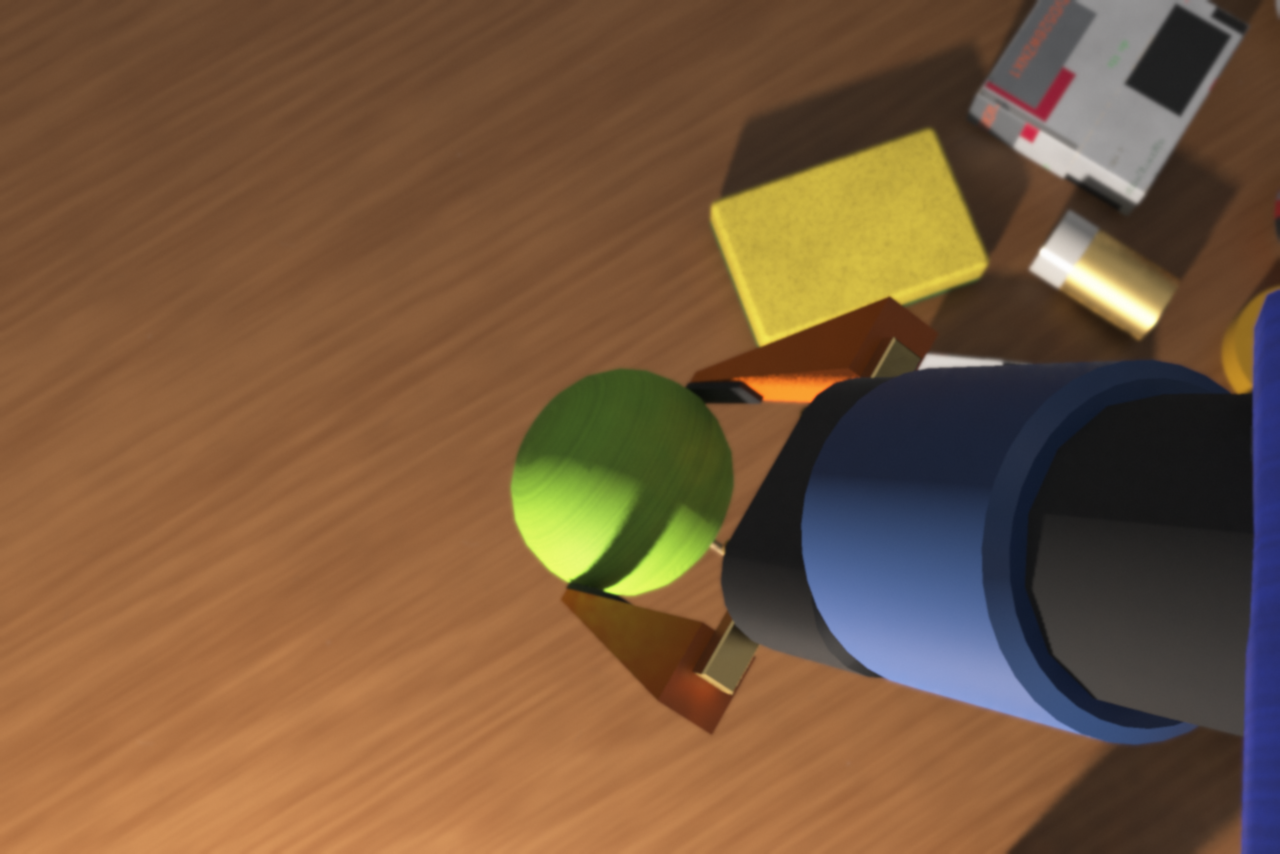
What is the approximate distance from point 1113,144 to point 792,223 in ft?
0.507

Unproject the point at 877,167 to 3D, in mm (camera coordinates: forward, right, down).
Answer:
(826, 111, -122)

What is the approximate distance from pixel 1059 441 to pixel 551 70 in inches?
24.73

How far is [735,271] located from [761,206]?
3.3 centimetres

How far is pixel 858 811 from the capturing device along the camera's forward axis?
78.8 cm

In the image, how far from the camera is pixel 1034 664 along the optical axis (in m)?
0.272

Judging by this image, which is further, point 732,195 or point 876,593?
point 732,195

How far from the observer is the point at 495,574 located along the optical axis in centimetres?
81.2

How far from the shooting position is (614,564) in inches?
17.95

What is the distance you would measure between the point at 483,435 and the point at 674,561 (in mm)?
376

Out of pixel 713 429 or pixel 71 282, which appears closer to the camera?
pixel 713 429

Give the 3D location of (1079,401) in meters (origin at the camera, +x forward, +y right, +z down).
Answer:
(0.275, 0.069, -0.004)

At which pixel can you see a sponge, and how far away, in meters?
(848, 236), 0.818 meters

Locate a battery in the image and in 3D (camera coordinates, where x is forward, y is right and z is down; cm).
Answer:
(1105, 275), at (80.7, 21.4, -7.0)

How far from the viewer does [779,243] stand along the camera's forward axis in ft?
2.684

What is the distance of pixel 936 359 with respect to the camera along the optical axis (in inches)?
31.66

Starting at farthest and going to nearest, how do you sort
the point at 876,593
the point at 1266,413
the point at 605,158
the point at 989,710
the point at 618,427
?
the point at 605,158 > the point at 989,710 > the point at 618,427 > the point at 876,593 > the point at 1266,413

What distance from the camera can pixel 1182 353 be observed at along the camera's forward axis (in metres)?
0.832

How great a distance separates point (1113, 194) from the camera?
2.737ft
